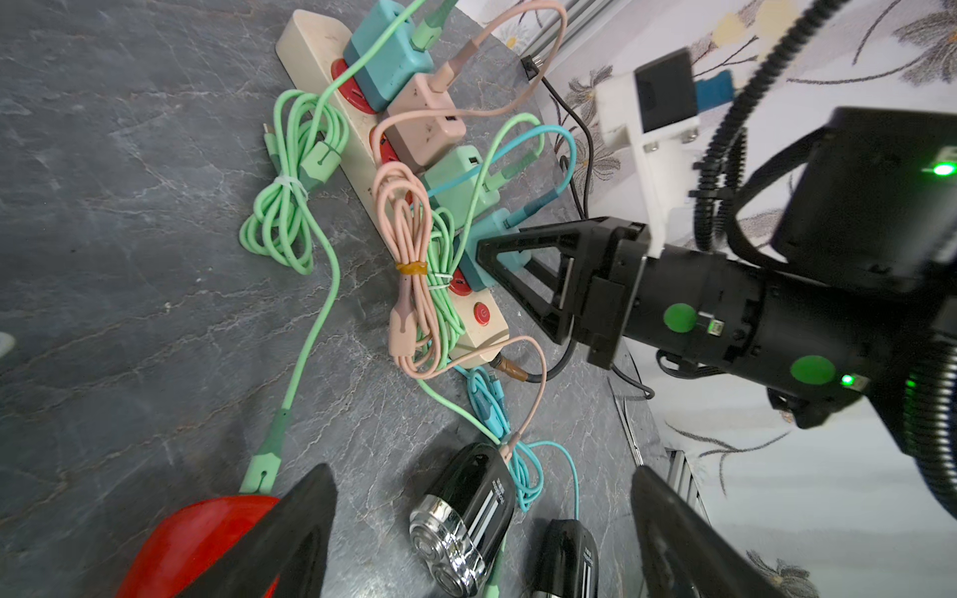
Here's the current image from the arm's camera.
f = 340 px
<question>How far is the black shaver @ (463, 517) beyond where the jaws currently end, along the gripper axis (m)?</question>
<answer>0.050 m</answer>
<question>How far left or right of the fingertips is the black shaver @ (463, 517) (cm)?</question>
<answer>1.2 cm left</answer>
